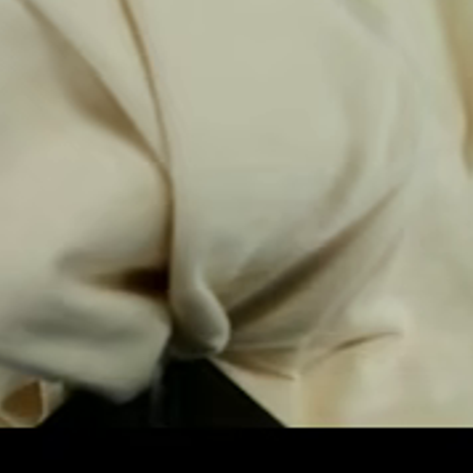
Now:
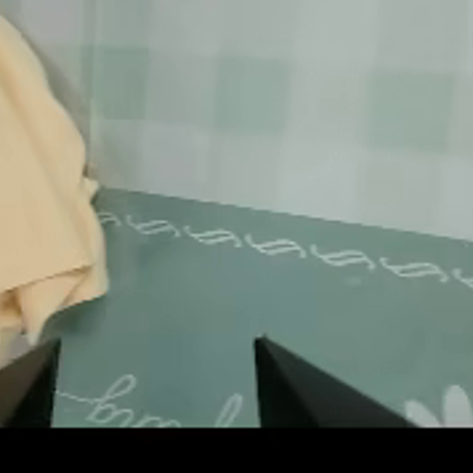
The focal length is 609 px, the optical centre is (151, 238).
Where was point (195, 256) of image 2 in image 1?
out of view
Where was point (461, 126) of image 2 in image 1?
out of view
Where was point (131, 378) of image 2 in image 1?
out of view
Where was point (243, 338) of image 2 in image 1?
out of view
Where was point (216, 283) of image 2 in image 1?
out of view
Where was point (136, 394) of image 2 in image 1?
out of view
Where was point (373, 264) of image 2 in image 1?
out of view
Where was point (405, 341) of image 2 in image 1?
out of view
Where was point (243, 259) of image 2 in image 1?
out of view
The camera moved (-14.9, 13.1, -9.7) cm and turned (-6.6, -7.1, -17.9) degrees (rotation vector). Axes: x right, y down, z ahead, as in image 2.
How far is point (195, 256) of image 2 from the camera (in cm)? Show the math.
Match in image 1: out of view, so can't triangulate
Depth ≈ 34.5 cm
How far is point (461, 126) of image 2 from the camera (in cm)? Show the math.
Match in image 1: out of view, so can't triangulate
Depth ≈ 29.5 cm
